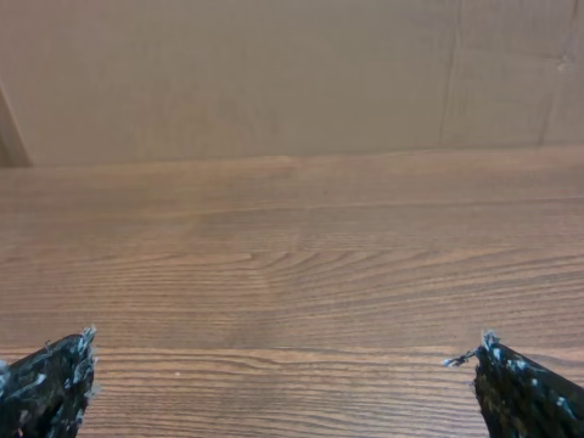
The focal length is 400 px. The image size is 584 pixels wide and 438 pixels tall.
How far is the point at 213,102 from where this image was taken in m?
0.591

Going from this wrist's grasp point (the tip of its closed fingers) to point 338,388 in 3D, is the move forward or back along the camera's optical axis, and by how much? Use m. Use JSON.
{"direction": "forward", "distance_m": 0.172}

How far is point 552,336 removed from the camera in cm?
29.1

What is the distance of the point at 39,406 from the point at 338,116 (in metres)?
0.558

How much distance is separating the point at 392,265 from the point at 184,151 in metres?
0.403

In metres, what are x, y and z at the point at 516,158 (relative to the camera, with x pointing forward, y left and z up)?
(0.547, -0.311, 0.084)

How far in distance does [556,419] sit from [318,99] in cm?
55.0

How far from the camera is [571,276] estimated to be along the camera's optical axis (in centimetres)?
34.3

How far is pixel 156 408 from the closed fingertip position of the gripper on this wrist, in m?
0.214

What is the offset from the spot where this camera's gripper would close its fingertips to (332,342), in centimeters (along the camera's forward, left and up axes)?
(20.6, -3.3, -6.0)

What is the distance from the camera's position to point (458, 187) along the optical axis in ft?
1.607

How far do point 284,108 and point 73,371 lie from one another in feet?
1.769

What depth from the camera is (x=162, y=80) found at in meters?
0.580

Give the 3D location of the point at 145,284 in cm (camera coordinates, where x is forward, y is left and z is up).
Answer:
(37.8, 14.1, -6.2)

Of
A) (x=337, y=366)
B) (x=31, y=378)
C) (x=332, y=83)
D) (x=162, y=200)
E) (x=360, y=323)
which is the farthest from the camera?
(x=332, y=83)

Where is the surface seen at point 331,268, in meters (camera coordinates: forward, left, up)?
(0.377, -0.038, -0.047)

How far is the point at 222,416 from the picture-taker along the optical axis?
0.257 metres

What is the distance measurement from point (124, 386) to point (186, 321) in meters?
0.068

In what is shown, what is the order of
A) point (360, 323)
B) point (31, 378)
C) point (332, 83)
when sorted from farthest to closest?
point (332, 83)
point (360, 323)
point (31, 378)

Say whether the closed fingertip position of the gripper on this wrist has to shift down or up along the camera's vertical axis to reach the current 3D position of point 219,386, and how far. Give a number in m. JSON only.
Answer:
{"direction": "down", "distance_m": 0.083}

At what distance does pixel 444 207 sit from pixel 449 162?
0.127 m

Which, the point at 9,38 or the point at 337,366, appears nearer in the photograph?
the point at 337,366

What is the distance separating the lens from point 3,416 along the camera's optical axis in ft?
0.217

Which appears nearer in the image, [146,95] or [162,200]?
[162,200]

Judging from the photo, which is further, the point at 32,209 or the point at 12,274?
the point at 32,209

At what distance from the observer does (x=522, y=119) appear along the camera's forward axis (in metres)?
0.571

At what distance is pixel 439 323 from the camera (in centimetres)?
31.0
